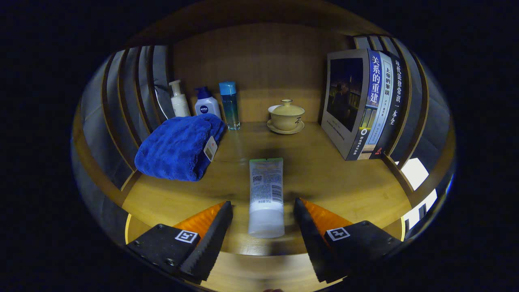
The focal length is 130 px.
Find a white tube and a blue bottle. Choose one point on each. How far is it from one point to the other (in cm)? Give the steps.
White tube: at (266, 196), depth ≈ 14.1 cm
Blue bottle: at (228, 104), depth ≈ 31.0 cm
Gap across the image ≈ 21.4 cm
Depth gap = 31.0 − 14.1 = 16.9 cm
Total distance = √(gap across the image² + depth gap²) = √(21.4² + 16.9²) = 27.3 cm
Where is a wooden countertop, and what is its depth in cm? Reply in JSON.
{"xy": [345, 182], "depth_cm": 17.9}
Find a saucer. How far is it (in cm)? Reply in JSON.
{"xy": [286, 131], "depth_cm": 29.7}
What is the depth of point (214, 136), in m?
0.28
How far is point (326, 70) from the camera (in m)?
0.26
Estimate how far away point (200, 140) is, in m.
0.22
